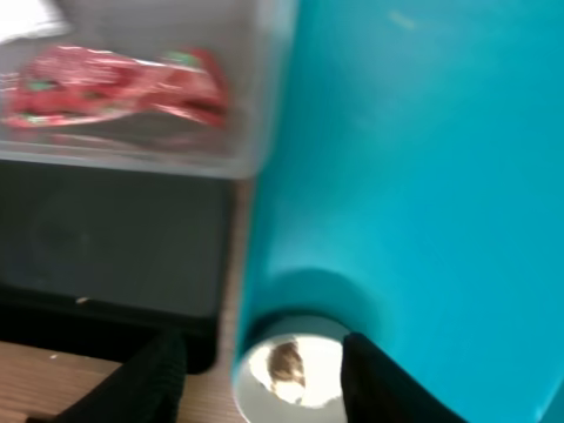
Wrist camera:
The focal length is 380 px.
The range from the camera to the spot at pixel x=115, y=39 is 25.9 cm.
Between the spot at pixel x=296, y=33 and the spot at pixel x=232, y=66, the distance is 4.8 cm.
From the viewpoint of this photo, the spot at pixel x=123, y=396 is 6.0 cm away.
